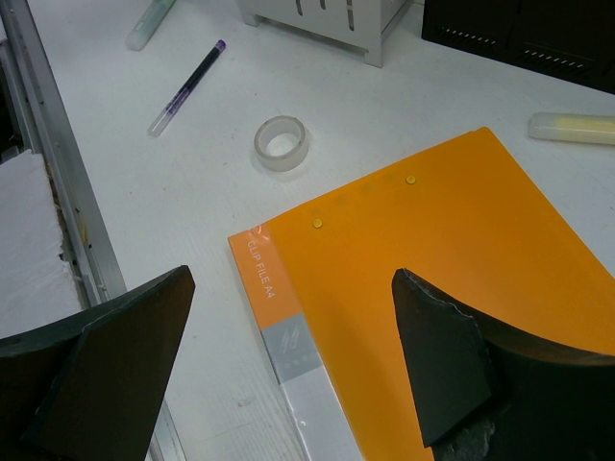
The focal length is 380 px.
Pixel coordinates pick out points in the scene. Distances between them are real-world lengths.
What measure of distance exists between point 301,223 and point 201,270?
9.8 cm

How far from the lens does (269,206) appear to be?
34.4 centimetres

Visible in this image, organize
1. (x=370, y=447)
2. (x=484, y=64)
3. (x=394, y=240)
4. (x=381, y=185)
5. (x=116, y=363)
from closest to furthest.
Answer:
(x=116, y=363)
(x=370, y=447)
(x=394, y=240)
(x=381, y=185)
(x=484, y=64)

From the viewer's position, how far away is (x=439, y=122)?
346mm

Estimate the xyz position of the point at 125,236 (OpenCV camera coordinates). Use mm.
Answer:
(-176, 1, 361)

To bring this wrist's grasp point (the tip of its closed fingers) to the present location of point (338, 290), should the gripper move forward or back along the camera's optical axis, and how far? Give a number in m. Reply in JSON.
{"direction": "forward", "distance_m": 0.139}

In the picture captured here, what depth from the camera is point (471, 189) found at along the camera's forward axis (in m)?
0.308

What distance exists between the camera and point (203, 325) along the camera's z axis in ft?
1.019

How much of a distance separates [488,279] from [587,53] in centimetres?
21.1

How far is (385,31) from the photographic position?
0.371 m

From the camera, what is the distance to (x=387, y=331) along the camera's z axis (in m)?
0.271

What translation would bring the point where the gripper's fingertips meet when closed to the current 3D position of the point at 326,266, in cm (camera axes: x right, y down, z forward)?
(2.1, 0.7, 14.8)

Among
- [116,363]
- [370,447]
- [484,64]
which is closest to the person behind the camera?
[116,363]

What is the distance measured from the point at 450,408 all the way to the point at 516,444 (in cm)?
2.6

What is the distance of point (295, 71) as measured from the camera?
1.330 ft

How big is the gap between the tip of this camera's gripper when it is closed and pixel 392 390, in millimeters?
152

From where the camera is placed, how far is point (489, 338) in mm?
82

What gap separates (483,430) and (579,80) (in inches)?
14.65

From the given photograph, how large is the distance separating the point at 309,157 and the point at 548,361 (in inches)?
12.38

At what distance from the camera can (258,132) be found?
0.358 meters

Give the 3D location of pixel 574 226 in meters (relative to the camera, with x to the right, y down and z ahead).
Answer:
(0.205, -0.008, 0.286)

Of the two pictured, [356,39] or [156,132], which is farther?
[156,132]

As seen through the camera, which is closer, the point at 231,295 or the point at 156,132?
the point at 231,295

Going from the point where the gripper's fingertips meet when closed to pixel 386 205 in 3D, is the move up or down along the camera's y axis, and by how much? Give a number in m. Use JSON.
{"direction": "up", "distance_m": 0.042}

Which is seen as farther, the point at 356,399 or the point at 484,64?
the point at 484,64

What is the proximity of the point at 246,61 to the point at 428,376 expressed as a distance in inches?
16.14

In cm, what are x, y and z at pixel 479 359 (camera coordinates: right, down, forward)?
(3.6, 2.6, 7.8)
